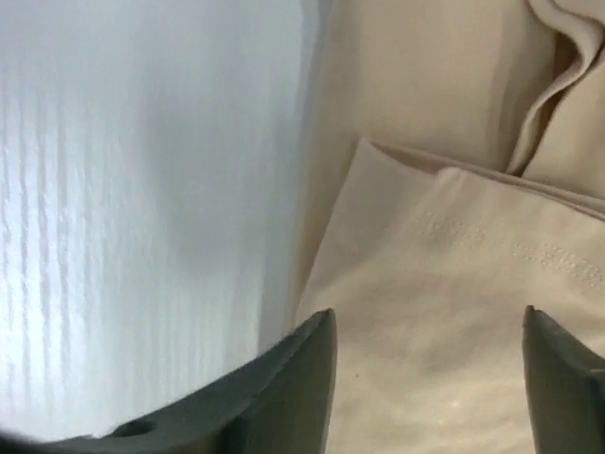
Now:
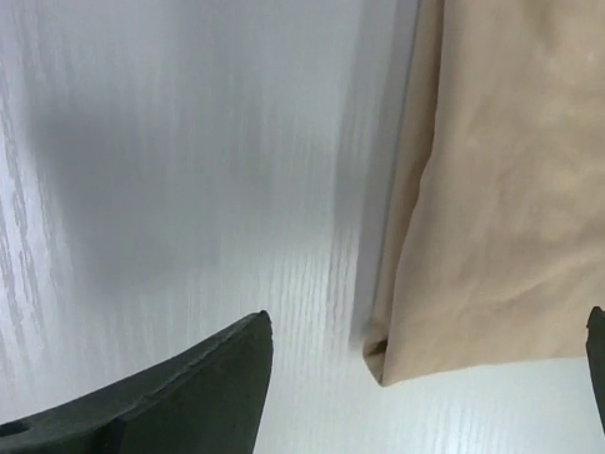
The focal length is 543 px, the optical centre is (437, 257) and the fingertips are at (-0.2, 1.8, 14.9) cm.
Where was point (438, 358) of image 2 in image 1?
out of view
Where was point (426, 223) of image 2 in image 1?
out of view
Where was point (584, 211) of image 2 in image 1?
out of view
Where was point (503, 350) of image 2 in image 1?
out of view
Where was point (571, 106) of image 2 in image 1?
[440, 440]
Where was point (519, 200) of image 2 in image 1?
out of view
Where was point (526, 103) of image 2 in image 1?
out of view
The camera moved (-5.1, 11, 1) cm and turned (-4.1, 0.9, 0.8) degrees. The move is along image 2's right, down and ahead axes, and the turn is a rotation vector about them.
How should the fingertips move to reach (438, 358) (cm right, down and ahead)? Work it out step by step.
Same point in image 1: out of view, so can't triangulate
Depth by eye: about 19.8 cm
Right of the camera = (x - centre x) * depth / focal length = (438 - 437) * 19.8 / 543 = 0.0 cm
Down from the camera = (y - centre y) * depth / focal length = (358 - 257) * 19.8 / 543 = 3.7 cm
Offset = (right, down, depth) - fingertips = (0.0, 3.7, 19.8) - (-0.2, 1.8, 14.9) = (0.2, 1.9, 4.9) cm
Is that point where the fingertips would close? no
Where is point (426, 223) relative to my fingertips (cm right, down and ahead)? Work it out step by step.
Same point in image 1: out of view, so can't triangulate
Depth by eye: about 17.4 cm
Right of the camera = (x - centre x) * depth / focal length = (426 - 437) * 17.4 / 543 = -0.4 cm
Down from the camera = (y - centre y) * depth / focal length = (223 - 257) * 17.4 / 543 = -1.1 cm
Offset = (right, down, depth) - fingertips = (-0.4, -1.1, 17.4) - (-0.2, 1.8, 14.9) = (-0.2, -2.9, 2.5) cm
Is that point where the fingertips would close? no
